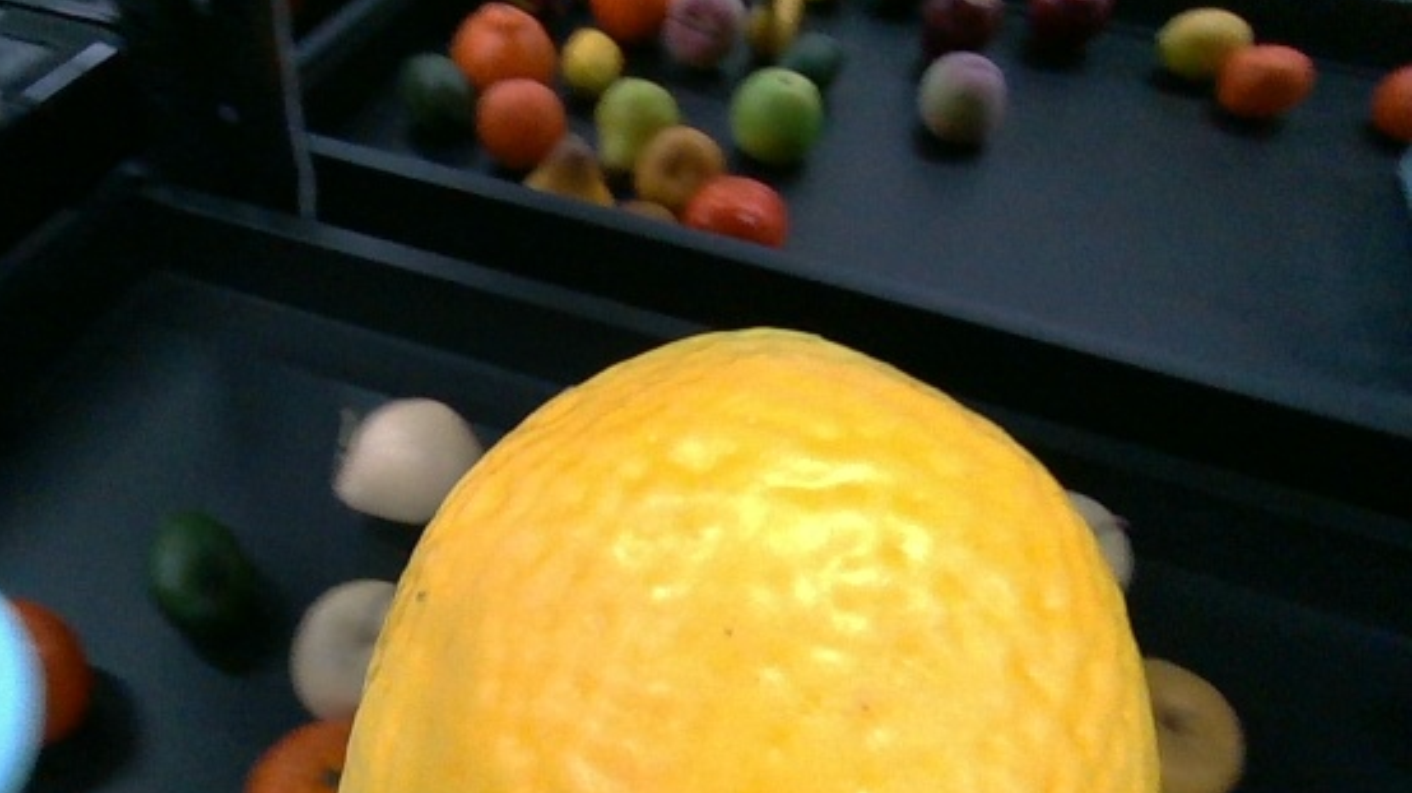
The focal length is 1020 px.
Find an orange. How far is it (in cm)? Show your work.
Position in the image: (521, 121)
Opposite edges: (487, 150), (549, 89)
Span in pixels = √((549 - 487)² + (150 - 89)²) = 87 px
Real span ≈ 8.0 cm
Distance = focal length × real span / span in pixels = 1020 × 8.0 / 87 = 93.8 cm
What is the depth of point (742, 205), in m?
0.849
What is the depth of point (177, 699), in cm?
58.3
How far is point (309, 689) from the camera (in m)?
0.524
